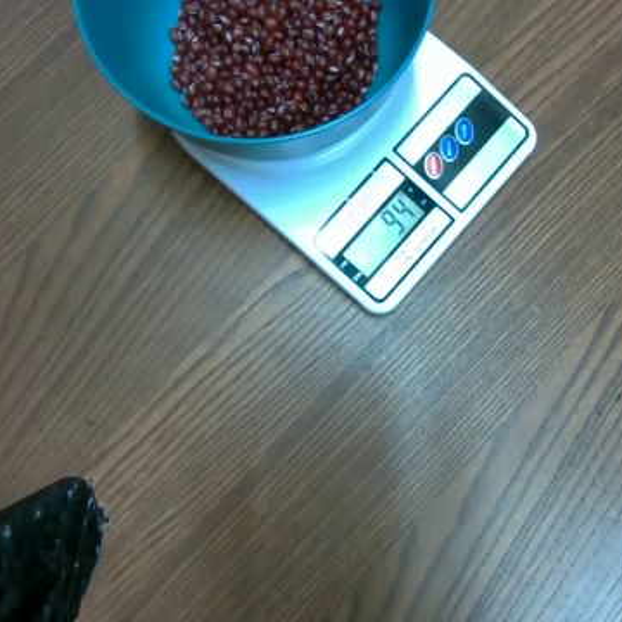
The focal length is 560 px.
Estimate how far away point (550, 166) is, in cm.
35.5
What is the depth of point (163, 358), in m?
0.332
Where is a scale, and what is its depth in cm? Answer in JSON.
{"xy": [368, 201], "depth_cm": 32.7}
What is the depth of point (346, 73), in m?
0.306
